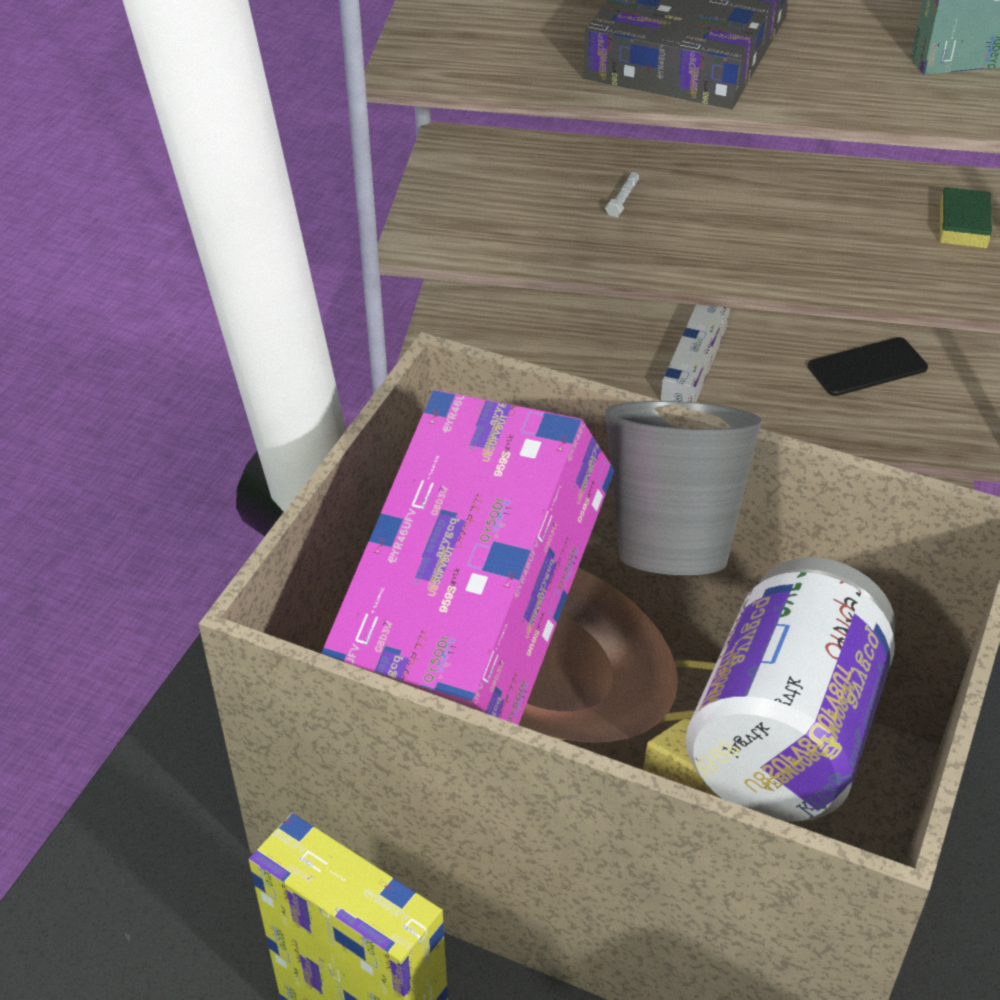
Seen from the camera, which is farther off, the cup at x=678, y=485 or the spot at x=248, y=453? The spot at x=248, y=453
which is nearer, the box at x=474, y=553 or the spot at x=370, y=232 The box at x=474, y=553
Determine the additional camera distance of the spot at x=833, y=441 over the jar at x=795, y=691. 114.2 cm
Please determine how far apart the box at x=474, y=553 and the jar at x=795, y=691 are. 17.6 cm
